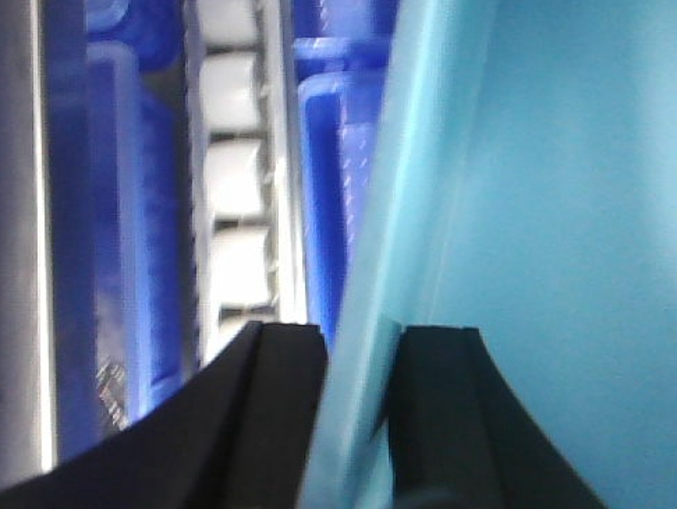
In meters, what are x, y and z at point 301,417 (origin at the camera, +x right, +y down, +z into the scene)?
(-0.005, 0.022, 0.092)

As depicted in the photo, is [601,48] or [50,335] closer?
[601,48]

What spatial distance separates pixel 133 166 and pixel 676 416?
388 millimetres

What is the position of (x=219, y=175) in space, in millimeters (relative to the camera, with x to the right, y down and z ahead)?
(-47, -32, 273)

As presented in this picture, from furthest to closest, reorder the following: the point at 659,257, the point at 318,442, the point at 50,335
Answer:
the point at 50,335 > the point at 659,257 > the point at 318,442

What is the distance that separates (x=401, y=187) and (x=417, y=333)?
0.076 feet

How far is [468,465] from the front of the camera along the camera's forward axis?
81 mm

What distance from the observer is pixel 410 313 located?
0.131 metres

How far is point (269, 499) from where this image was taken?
8.1 centimetres

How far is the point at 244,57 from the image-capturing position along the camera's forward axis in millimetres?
277

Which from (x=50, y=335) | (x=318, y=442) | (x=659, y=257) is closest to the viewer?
(x=318, y=442)

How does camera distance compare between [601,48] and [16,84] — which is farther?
[16,84]

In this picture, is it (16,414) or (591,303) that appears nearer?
(591,303)

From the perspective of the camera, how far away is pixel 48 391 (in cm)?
24.4

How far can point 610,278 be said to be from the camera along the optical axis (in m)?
0.162

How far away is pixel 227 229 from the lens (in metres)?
0.274

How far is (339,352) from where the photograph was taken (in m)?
0.095

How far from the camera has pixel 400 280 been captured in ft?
0.373

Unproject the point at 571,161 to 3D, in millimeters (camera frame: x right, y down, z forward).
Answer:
(57, -23, 166)

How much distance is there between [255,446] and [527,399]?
10.0cm

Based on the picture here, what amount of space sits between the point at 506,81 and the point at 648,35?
0.116ft

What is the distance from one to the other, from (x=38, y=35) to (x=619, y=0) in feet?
0.641

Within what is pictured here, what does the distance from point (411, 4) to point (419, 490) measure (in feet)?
0.234
